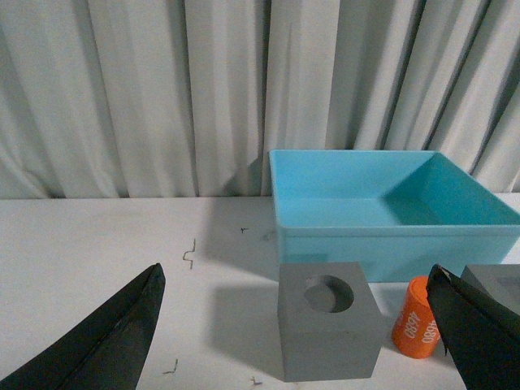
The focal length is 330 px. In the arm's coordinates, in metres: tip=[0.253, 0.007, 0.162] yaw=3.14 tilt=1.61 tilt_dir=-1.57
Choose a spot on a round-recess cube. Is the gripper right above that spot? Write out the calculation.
Round-recess cube: pixel (329, 338)
Where the gripper would land: below the image
Gap right in the image ≈ 0.061 m
Gap up in the image ≈ 0.121 m
Image right, in the arm's axes = (cos(yaw), sin(yaw)) = (cos(3.14), sin(3.14)) = (-1.000, 0.002)
Image up, in the arm's axes = (-sin(yaw), cos(yaw)) = (-0.002, -1.000)
Move = gap right * image right + gap up * image up = 0.061 * (-1.000, 0.002) + 0.121 * (-0.002, -1.000) = (-0.061, -0.121) m
New position = tip + move = (0.253, 0.007) + (-0.061, -0.121) = (0.192, -0.114) m
Distance to move = sqrt((-0.061)^2 + (-0.121)^2) = 0.136 m
Lined up (within 0.02 m)? 0.136 >= 0.02, so no
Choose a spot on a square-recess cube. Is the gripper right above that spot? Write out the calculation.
Square-recess cube: pixel (500, 280)
Where the gripper would land: below the image
Gap right in the image ≈ 0.245 m
Gap up in the image ≈ 0.172 m
Image right, in the arm's axes = (cos(yaw), sin(yaw)) = (cos(3.14), sin(3.14)) = (-1.000, 0.002)
Image up, in the arm's axes = (-sin(yaw), cos(yaw)) = (-0.002, -1.000)
Move = gap right * image right + gap up * image up = 0.245 * (-1.000, 0.002) + 0.172 * (-0.002, -1.000) = (-0.245, -0.172) m
New position = tip + move = (0.253, 0.007) + (-0.245, -0.172) = (0.008, -0.165) m
Distance to move = sqrt((-0.245)^2 + (-0.172)^2) = 0.299 m
Lined up (within 0.02 m)? 0.299 >= 0.02, so no
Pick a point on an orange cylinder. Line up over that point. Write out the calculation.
Orange cylinder: pixel (415, 321)
Where the gripper would land: below the image
Gap right in the image ≈ 0.156 m
Gap up in the image ≈ 0.151 m
Image right, in the arm's axes = (cos(yaw), sin(yaw)) = (cos(3.14), sin(3.14)) = (-1.000, 0.002)
Image up, in the arm's axes = (-sin(yaw), cos(yaw)) = (-0.002, -1.000)
Move = gap right * image right + gap up * image up = 0.156 * (-1.000, 0.002) + 0.151 * (-0.002, -1.000) = (-0.156, -0.151) m
New position = tip + move = (0.253, 0.007) + (-0.156, -0.151) = (0.097, -0.144) m
Distance to move = sqrt((-0.156)^2 + (-0.151)^2) = 0.217 m
Lined up before moving (within 0.02 m)? 0.217 >= 0.02, so no
